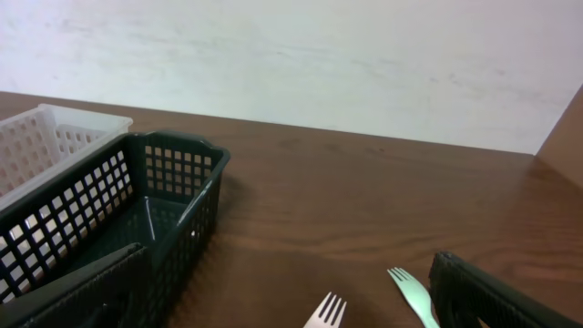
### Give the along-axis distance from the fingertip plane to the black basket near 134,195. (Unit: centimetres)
approximately 23.4 centimetres

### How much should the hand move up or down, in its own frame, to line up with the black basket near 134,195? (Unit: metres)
down: 0.112 metres

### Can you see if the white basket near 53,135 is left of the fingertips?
yes

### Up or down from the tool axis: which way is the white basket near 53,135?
down

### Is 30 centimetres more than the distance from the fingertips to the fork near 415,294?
yes

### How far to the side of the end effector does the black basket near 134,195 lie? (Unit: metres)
left: 0.188 metres

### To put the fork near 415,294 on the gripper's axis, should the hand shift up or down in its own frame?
down

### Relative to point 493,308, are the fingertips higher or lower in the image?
higher

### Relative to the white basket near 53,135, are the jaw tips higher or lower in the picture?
lower

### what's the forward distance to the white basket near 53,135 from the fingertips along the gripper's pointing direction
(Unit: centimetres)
approximately 26.3 centimetres

